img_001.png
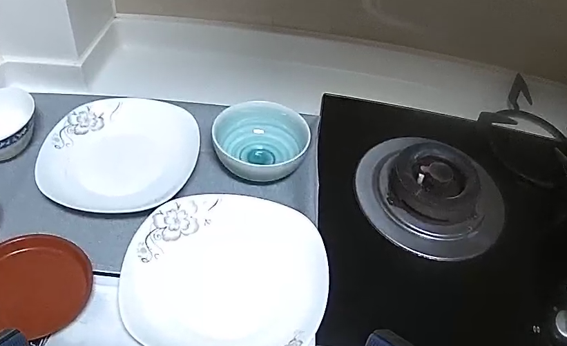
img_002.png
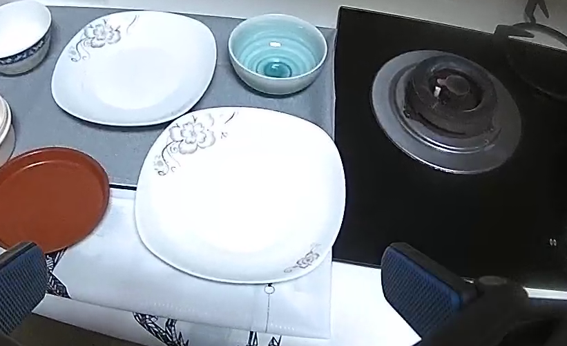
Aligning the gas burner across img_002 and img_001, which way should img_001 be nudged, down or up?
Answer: up
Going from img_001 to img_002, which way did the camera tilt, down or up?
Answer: down
